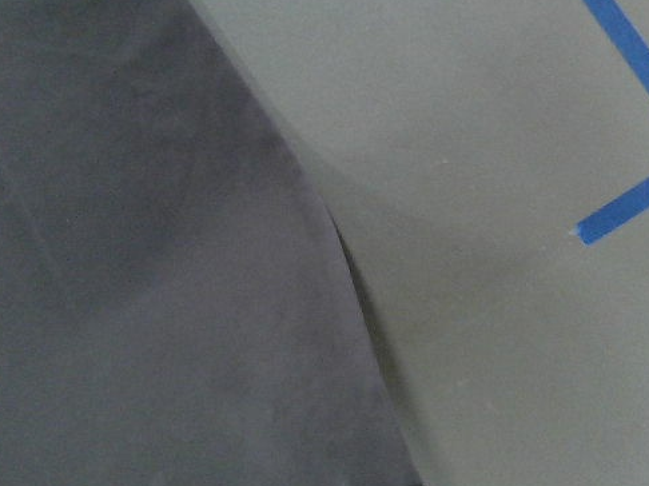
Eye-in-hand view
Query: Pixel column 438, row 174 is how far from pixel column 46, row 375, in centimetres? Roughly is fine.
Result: 20
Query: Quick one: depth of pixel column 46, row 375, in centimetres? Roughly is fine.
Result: 29
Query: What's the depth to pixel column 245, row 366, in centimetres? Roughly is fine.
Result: 27
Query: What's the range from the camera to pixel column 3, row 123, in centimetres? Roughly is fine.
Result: 30
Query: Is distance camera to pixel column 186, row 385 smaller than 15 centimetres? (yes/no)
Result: no
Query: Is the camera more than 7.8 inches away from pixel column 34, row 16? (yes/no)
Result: yes
